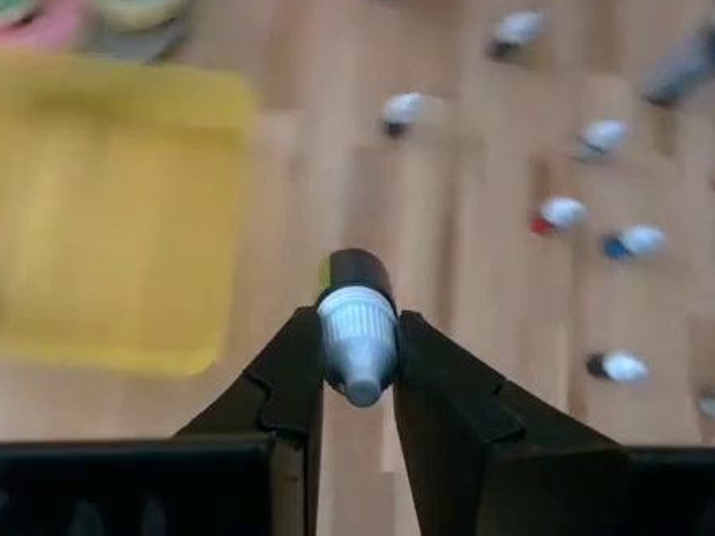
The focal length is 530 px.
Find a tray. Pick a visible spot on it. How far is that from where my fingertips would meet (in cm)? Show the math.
Where the fingertips would meet: pixel (371, 340), depth ≈ 11.0 cm
Tray: pixel (49, 168), depth ≈ 37.1 cm
Forward = object depth - fingertip depth = 37.1 - 11.0 = 26.1 cm
Right of the fingertips ≈ -20.3 cm
Down from the fingertips ≈ -7.6 cm
Distance = √(forward² + right² + down²) = √(26.1² + (-20.3)² + (-7.6)²) = 33.9 cm
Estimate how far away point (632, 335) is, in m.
0.389
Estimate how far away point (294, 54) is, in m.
0.407
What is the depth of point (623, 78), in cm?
43.2
